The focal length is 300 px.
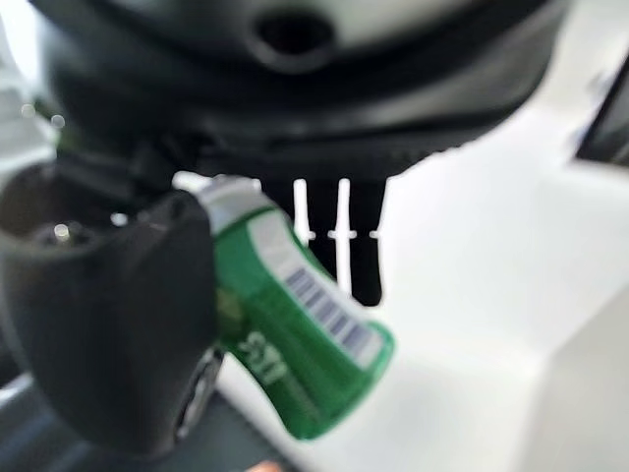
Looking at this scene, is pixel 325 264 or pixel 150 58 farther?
pixel 325 264

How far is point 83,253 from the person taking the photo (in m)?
0.050

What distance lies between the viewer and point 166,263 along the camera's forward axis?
59 millimetres

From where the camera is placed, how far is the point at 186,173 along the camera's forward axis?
7.2cm

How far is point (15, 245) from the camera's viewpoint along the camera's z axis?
49 millimetres

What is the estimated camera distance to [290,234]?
93 mm

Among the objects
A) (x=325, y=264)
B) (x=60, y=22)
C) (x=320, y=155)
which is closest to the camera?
(x=60, y=22)

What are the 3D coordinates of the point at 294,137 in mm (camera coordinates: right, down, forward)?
(-4, -22, 60)

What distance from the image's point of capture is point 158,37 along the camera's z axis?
4.7 cm

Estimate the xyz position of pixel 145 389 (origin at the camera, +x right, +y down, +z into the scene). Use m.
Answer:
(-0.036, 0.031, 0.064)

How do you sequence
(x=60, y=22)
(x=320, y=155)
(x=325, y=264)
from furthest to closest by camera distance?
(x=325, y=264)
(x=320, y=155)
(x=60, y=22)

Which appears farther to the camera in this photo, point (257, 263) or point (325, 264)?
point (325, 264)

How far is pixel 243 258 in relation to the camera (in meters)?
0.084

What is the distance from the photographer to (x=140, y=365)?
2.38 inches

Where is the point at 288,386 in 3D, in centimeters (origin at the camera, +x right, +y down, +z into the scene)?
(-0.7, 4.0, 8.4)

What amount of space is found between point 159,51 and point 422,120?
4.7cm

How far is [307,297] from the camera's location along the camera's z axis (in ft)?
0.282

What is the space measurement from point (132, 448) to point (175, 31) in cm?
8.6

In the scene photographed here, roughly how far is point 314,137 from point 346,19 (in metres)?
0.020

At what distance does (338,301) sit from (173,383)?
0.048 metres

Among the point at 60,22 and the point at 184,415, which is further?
the point at 184,415
